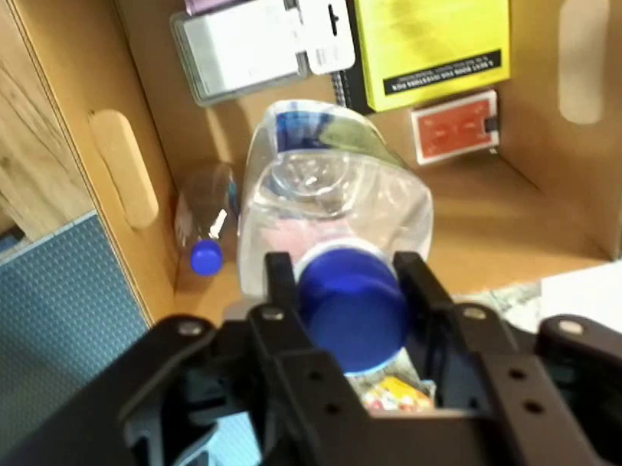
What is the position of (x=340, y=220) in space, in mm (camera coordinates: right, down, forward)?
(10, -4, 197)

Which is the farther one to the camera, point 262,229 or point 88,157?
point 88,157

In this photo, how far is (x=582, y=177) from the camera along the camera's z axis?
506 mm

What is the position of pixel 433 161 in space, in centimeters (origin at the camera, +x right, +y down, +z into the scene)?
(14.2, -8.3, 68.2)

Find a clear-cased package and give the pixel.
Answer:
(242, 43)

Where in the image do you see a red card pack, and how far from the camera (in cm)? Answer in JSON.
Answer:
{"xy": [453, 126], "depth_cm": 65.9}

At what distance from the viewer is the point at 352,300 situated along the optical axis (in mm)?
153

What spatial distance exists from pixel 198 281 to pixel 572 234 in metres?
0.349

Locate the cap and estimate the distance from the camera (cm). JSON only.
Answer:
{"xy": [352, 312], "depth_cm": 15.4}

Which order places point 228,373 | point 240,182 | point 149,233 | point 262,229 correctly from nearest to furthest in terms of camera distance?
point 228,373 → point 262,229 → point 149,233 → point 240,182

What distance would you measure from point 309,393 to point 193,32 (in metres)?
0.538

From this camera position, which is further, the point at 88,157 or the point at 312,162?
the point at 88,157

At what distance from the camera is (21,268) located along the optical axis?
1664 millimetres

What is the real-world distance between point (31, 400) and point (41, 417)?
0.311 feet

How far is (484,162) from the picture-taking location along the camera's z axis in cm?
67.8

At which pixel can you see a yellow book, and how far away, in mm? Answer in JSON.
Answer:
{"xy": [432, 17], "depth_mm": 573}

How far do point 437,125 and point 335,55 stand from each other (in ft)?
0.483

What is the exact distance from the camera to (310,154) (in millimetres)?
202

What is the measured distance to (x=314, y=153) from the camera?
203 mm

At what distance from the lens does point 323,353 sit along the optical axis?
106 millimetres

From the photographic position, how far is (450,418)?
10.0cm
